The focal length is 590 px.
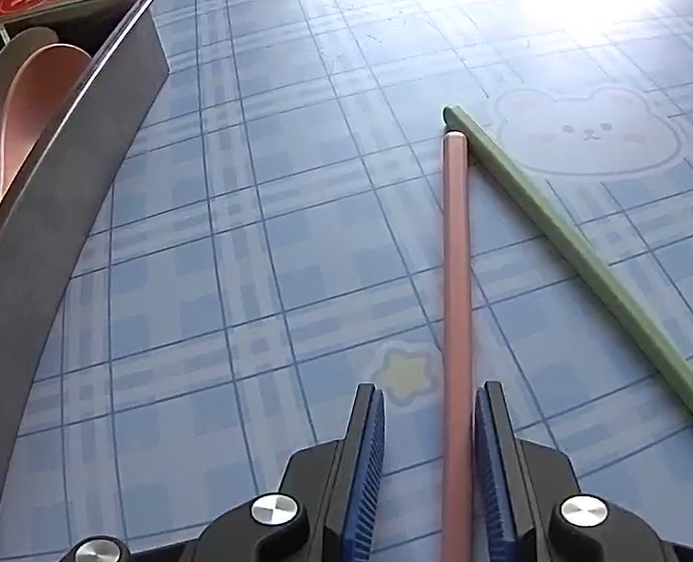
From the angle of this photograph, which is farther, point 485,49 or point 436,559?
point 485,49

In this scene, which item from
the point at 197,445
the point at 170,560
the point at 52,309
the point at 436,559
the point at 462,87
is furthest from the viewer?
the point at 462,87

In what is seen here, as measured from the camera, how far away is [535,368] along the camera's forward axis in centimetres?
13.5

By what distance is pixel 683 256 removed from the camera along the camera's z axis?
14.7 cm

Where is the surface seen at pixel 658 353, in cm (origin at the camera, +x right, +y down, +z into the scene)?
(7.5, 1.8, 12.7)

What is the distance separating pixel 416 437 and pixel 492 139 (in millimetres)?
104

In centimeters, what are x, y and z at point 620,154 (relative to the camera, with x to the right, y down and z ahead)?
(8.9, -4.1, 17.3)

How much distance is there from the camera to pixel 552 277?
149 mm

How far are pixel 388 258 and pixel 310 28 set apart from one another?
5.30 inches

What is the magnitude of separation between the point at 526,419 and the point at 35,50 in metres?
0.231

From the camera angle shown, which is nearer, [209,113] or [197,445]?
[197,445]

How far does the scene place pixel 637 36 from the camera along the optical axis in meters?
0.215

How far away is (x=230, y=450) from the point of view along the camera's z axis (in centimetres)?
13.3

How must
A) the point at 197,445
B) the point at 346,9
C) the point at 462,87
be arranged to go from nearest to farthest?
1. the point at 197,445
2. the point at 462,87
3. the point at 346,9

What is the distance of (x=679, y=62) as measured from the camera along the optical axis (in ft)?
0.659

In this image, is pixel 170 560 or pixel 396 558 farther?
pixel 396 558

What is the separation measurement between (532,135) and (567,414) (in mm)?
98

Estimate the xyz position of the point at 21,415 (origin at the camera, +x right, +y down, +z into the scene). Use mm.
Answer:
(-92, 38, 144)

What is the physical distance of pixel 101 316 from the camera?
0.531 feet

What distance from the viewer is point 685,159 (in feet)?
0.553

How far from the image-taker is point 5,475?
0.134 meters

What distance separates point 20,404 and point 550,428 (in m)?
0.139

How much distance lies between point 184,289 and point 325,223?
45 millimetres
